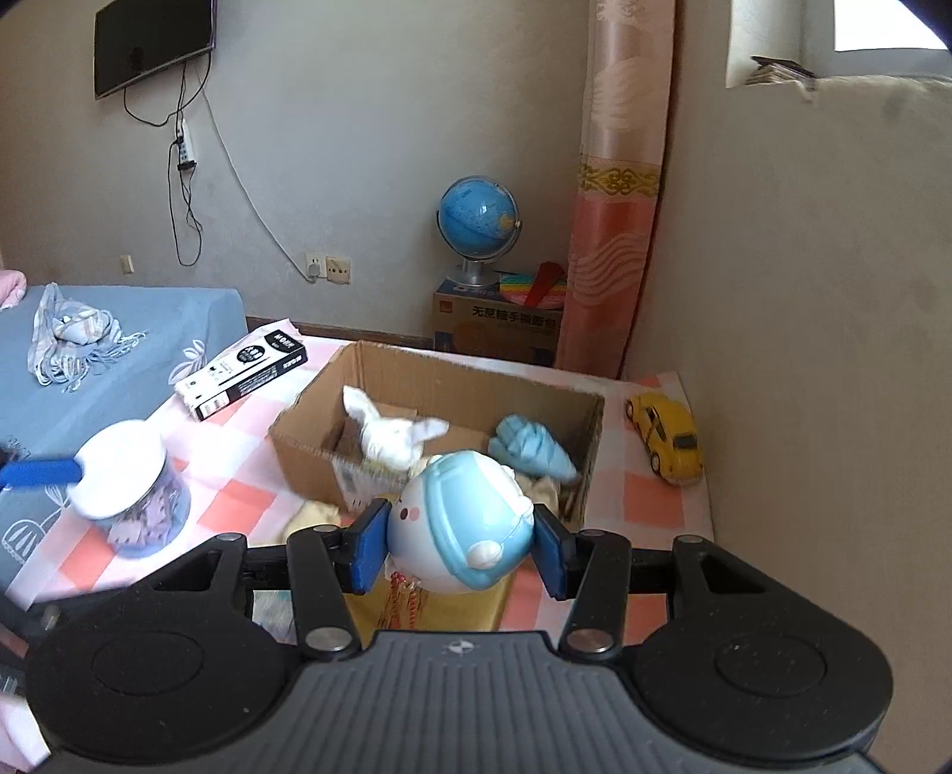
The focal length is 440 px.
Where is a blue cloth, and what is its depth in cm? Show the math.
Location: (533, 450)
Edges: (525, 476), (548, 430)
Size in the image = √((548 − 525)² + (476 − 430)²) = 51 px
Physical size ≈ 3.6 cm
Depth = focal length × physical size / size in the image = 440 × 3.6 / 51 = 31.1 cm
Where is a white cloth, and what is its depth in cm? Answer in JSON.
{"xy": [390, 438], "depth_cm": 35.0}
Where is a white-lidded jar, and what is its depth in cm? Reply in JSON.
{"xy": [128, 492], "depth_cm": 25.5}
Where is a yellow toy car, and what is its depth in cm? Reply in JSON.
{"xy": [670, 438], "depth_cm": 36.3}
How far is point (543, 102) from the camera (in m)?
0.94
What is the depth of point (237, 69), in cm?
97.3
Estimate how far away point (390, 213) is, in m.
1.23
